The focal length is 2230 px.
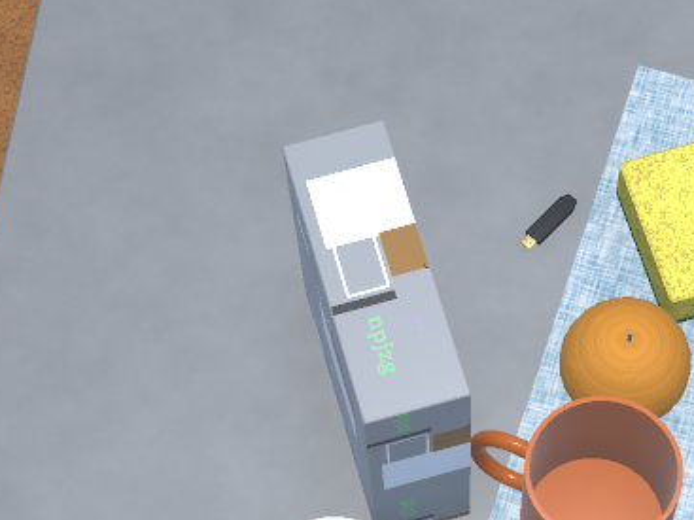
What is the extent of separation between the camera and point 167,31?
4.866 feet

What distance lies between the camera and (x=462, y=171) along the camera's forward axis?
143.1cm

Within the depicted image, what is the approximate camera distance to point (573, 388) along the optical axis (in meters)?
1.317

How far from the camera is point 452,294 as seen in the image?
1396 millimetres

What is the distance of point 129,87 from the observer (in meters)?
1.467

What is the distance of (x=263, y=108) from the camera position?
1.456 meters

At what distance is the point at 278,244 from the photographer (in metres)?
1.415

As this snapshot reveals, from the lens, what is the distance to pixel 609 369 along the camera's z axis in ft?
4.256

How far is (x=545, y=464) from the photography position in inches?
51.86
